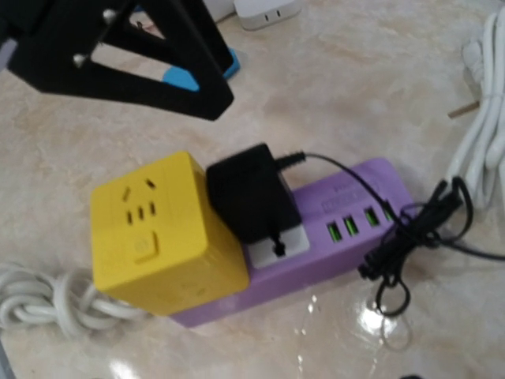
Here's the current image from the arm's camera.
Q1. Taking x as the pixel column, increasing rightward, which object would argmin over x return: the black plug or the yellow block seen at x=167, y=257?
A1. the yellow block

Q2. Which sideways nudge to the purple power strip is the risky one with the yellow block seen at x=167, y=257 nearby, right or left from the camera's view?
A2. left

Q3. Tap the purple power strip on its side nearest the black plug. Does it scoot left or right as the camera sees it?
A3. right

